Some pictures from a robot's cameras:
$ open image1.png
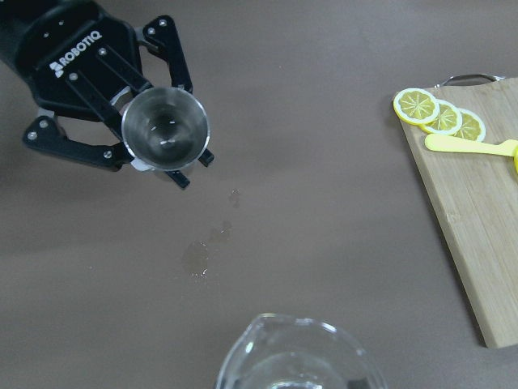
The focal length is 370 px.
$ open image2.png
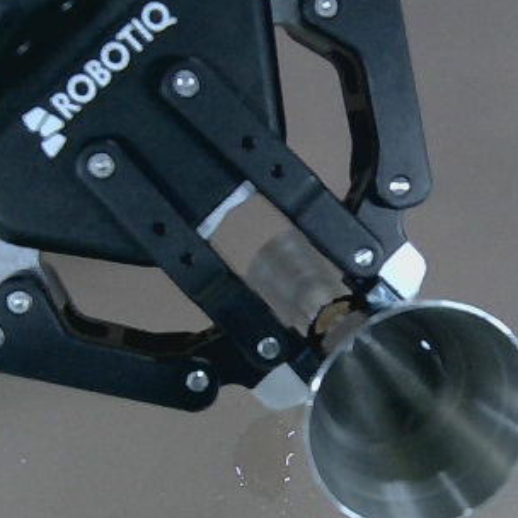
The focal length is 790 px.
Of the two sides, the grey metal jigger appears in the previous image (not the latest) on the left.
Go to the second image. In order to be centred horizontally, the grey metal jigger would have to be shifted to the left.
